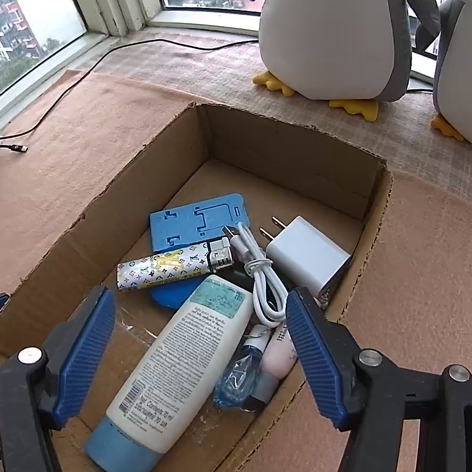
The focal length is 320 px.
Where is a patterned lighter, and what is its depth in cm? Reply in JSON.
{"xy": [207, 256], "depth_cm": 21.2}
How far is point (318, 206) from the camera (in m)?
0.244
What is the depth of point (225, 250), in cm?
21.2
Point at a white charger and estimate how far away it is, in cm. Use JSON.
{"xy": [301, 251], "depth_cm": 19.7}
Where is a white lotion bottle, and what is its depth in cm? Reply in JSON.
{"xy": [172, 379], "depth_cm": 16.2}
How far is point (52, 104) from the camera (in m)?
0.454
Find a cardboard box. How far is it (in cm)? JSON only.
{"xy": [289, 171], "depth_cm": 24.8}
